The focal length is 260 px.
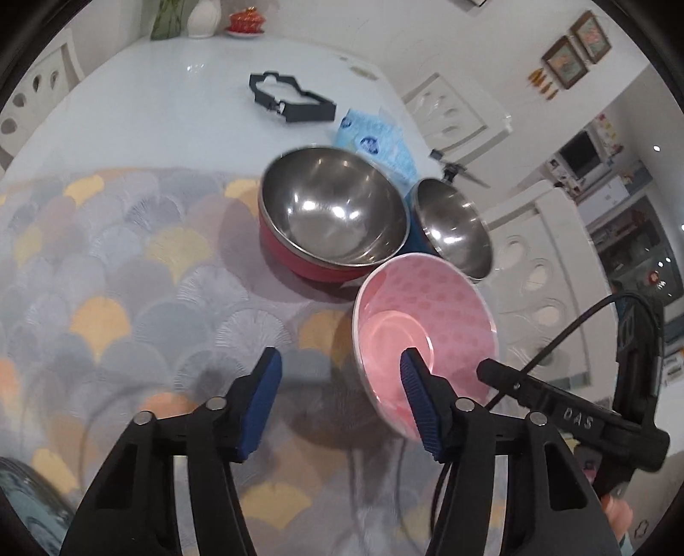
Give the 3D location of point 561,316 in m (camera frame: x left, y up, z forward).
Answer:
(-0.337, -0.047, 0.290)

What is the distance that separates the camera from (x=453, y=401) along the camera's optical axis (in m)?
0.076

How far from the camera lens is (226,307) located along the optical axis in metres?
0.184

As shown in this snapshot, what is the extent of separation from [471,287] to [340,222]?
129 mm

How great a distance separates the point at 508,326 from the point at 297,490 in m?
0.379

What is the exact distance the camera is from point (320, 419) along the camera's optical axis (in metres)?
0.178

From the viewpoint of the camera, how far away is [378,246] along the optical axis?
0.677ft

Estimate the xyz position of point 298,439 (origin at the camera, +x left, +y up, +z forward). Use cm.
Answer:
(3.0, -11.2, 16.6)

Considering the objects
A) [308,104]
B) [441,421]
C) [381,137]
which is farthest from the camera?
[308,104]

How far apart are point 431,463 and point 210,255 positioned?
0.883ft

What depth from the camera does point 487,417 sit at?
0.213ft

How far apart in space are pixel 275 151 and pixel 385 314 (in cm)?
22.9

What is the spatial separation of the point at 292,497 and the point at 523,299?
412 millimetres

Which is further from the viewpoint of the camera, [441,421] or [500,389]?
[500,389]

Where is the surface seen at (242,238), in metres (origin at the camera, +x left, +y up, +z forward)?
(0.082, 0.040, 0.211)

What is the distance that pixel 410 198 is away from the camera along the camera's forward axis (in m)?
0.226

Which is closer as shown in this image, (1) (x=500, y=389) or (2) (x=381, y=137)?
(1) (x=500, y=389)

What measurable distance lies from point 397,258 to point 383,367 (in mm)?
94

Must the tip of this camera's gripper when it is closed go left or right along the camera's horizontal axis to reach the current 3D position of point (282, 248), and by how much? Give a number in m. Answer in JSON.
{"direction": "left", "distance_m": 0.037}

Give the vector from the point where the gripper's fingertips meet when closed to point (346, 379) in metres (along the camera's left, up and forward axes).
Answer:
(-0.006, -0.040, 0.069)

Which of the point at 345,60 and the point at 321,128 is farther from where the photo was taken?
the point at 345,60

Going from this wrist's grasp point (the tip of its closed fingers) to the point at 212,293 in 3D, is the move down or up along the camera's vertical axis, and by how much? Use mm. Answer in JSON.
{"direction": "up", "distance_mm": 28}

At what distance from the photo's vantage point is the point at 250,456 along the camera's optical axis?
0.148 m

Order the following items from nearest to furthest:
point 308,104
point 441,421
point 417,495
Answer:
point 441,421 < point 417,495 < point 308,104

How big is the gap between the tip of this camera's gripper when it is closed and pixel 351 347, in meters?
0.084

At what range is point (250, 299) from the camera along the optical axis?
0.195m

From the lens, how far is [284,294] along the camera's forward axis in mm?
208
